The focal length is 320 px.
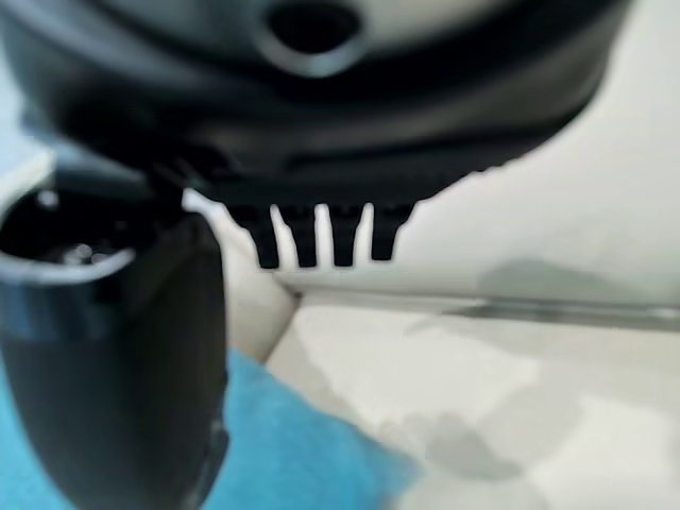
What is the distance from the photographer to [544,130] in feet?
0.193

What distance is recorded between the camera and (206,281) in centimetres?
7.7

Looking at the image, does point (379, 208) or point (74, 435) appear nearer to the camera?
point (74, 435)

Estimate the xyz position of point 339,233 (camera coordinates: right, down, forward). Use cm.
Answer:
(0.0, -1.3, 12.8)

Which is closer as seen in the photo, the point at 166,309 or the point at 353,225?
the point at 166,309

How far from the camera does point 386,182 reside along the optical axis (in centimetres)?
6.9

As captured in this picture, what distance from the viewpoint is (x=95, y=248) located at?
61 mm

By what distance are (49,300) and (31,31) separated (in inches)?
1.52

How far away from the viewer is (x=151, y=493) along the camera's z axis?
7.7cm

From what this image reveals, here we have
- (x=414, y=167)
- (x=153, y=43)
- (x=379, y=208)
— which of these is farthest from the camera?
(x=379, y=208)

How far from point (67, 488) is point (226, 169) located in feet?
0.269

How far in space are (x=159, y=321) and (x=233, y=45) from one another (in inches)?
2.06

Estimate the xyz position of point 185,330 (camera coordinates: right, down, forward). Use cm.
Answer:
(-3.5, 1.5, 7.3)

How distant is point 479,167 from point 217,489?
9.68 inches

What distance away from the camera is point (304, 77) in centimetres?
4.5

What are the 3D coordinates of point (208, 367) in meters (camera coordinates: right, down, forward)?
(-0.034, 0.026, 0.085)

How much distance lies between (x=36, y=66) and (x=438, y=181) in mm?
70

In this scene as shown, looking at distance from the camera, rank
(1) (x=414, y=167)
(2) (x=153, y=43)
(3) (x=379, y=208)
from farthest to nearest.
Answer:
(3) (x=379, y=208)
(1) (x=414, y=167)
(2) (x=153, y=43)

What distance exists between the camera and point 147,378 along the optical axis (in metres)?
0.067

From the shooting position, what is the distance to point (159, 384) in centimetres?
7.0

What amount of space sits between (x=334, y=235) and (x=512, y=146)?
80 mm

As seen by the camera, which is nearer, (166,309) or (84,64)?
(84,64)

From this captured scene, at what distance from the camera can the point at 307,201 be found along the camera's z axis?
77 millimetres
